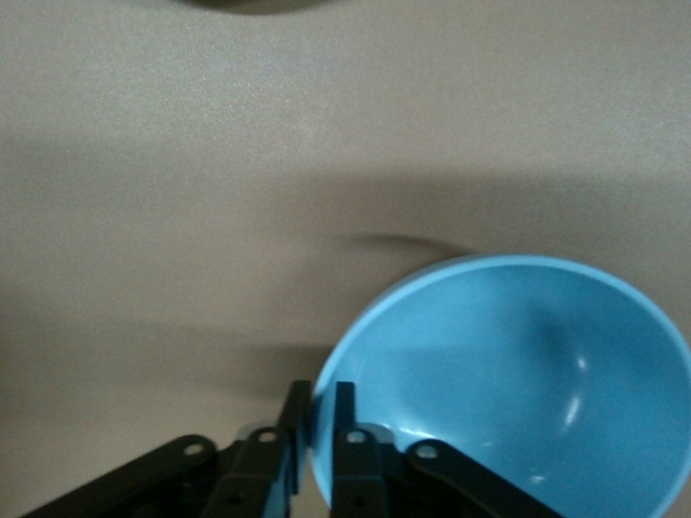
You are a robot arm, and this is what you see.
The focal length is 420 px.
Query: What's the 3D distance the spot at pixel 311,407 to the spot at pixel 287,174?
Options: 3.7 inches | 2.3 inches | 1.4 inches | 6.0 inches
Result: 3.7 inches
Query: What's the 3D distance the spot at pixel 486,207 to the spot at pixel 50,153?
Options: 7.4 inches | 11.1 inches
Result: 7.4 inches
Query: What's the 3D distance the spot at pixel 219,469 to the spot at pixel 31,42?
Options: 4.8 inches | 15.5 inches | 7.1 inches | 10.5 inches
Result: 7.1 inches
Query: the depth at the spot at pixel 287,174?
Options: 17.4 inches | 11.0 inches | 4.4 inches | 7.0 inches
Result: 7.0 inches
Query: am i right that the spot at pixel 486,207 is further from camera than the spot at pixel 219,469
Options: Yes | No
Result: Yes
